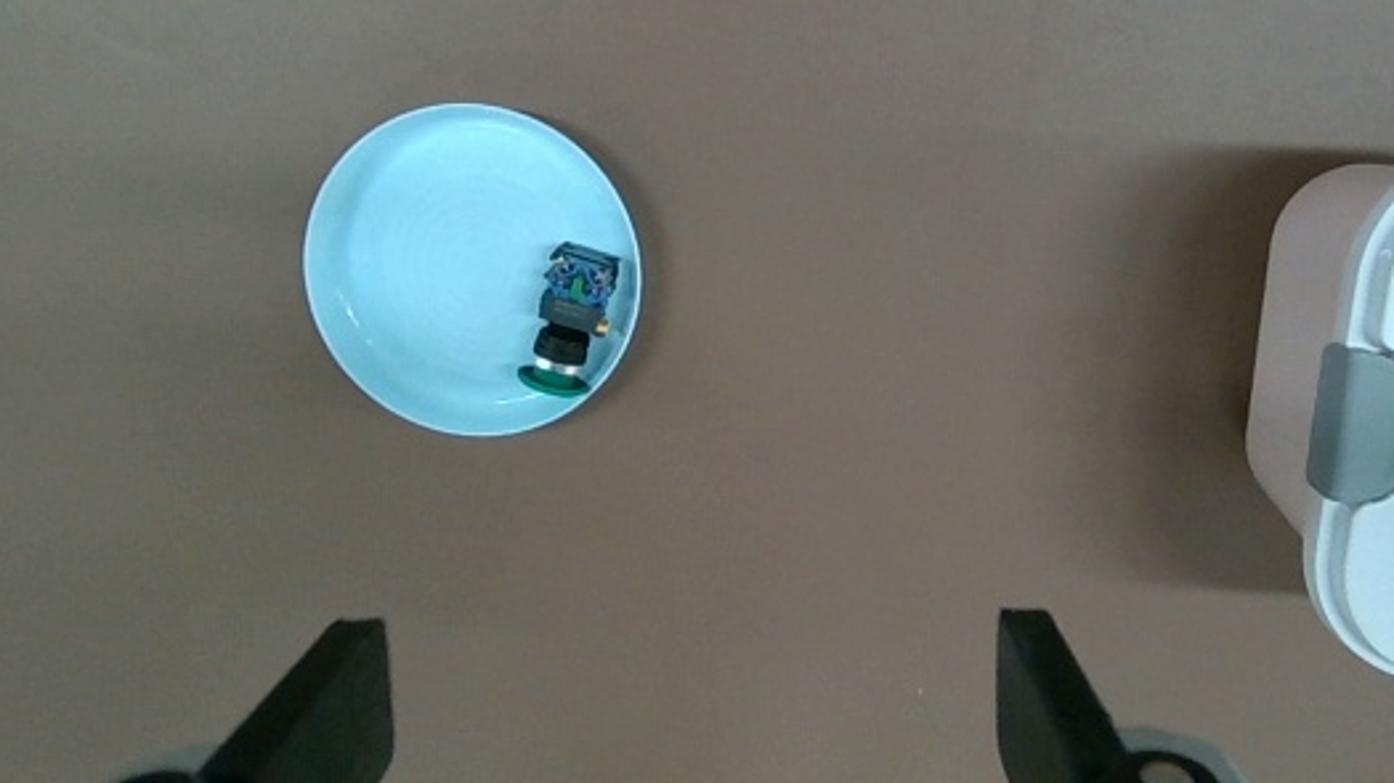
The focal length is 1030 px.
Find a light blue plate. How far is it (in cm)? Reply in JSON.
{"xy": [442, 216], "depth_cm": 56.8}
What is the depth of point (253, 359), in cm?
58.8
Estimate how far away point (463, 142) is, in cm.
55.9
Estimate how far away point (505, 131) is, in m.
0.557
